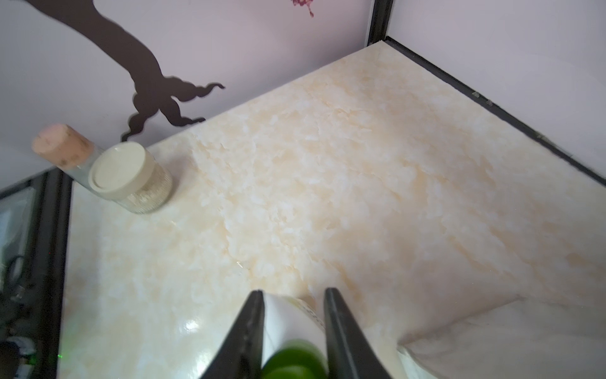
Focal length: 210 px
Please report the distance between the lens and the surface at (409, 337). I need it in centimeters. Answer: 22.7 cm
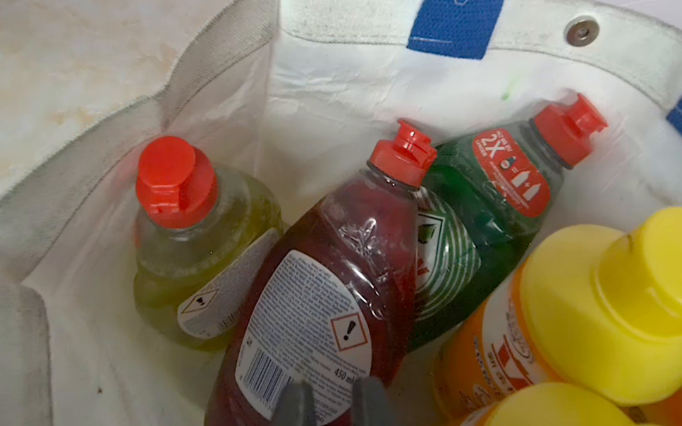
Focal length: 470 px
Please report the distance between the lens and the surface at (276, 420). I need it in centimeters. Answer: 8.7 cm
